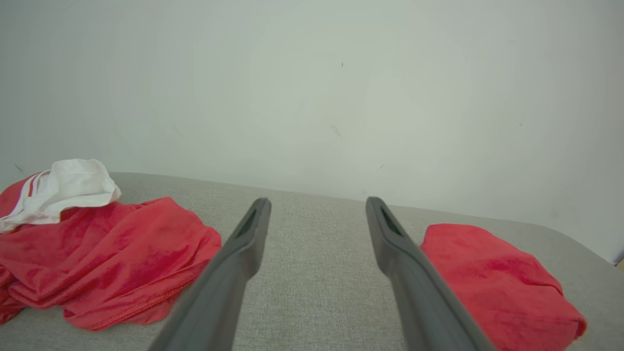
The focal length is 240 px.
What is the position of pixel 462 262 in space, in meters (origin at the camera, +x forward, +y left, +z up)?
(0.238, -0.151, -0.077)

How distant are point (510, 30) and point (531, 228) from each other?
0.49m

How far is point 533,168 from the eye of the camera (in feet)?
2.44

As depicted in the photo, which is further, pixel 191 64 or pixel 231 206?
pixel 191 64

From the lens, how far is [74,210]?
0.750 feet

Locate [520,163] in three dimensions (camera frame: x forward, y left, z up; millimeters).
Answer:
(732, -652, 70)

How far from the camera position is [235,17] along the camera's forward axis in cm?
52.9

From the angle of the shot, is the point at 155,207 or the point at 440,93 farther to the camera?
the point at 440,93

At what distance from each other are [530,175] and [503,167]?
11.3 cm

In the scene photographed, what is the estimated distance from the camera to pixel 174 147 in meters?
0.64

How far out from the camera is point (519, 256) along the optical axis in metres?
0.23

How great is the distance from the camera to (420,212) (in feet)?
1.54

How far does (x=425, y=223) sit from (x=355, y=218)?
13.2cm

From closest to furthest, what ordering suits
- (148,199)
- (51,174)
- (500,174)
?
1. (51,174)
2. (148,199)
3. (500,174)

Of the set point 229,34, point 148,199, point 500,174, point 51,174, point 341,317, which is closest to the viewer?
point 341,317

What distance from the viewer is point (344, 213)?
0.40 meters

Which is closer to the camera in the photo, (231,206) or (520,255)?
(520,255)

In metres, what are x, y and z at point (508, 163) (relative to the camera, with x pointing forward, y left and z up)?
(0.730, -0.609, 0.071)

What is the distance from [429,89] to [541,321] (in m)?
0.59

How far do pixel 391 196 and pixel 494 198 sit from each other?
0.36 metres

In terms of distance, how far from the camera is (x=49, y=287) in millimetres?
161

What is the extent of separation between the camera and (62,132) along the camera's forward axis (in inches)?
23.74

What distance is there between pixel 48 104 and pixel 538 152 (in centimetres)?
138.6
